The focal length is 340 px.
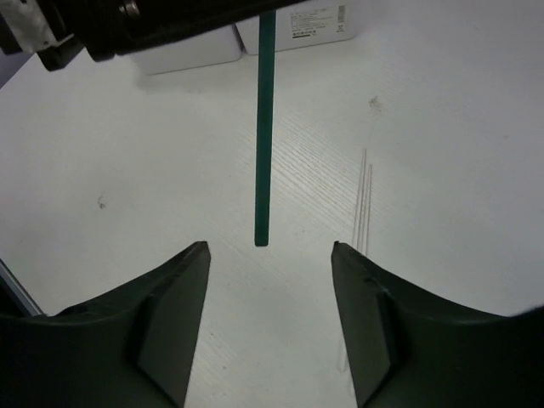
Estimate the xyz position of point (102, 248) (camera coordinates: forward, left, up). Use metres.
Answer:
(0.402, 0.201, -0.056)

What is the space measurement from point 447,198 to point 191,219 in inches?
11.03

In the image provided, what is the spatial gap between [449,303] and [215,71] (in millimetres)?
429

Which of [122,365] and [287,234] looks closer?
[122,365]

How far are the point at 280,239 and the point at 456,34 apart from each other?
32.1cm

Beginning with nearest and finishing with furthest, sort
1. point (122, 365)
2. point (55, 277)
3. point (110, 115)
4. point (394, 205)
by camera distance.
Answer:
point (122, 365)
point (394, 205)
point (55, 277)
point (110, 115)

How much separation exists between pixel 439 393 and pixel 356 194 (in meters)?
0.32

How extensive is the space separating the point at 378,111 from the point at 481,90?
114mm

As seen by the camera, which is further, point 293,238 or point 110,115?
point 110,115

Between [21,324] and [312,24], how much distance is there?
0.42 metres

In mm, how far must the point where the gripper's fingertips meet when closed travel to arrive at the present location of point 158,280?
61

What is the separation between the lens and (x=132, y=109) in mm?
451

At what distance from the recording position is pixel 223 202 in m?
0.39

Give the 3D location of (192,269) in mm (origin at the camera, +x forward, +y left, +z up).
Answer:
(117, 27, -23)

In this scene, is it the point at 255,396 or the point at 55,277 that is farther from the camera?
the point at 55,277

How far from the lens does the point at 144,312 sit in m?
0.08

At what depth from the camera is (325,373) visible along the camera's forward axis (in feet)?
1.05

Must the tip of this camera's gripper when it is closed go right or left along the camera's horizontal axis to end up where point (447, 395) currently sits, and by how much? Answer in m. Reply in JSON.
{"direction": "right", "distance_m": 0.030}

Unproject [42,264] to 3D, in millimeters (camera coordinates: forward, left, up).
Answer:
(411, 280, -77)

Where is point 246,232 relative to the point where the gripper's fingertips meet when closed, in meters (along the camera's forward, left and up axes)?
(0.226, 0.025, -0.012)

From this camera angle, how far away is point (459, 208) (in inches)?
13.39

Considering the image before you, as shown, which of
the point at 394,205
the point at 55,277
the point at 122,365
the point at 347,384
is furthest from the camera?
the point at 55,277

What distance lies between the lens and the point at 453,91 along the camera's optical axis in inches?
14.79

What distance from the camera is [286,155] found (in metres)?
0.39

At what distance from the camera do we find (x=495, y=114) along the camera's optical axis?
360 mm

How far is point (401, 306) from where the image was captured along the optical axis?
0.244ft

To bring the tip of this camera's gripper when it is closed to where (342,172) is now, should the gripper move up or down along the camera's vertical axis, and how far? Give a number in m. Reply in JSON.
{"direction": "up", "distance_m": 0.054}
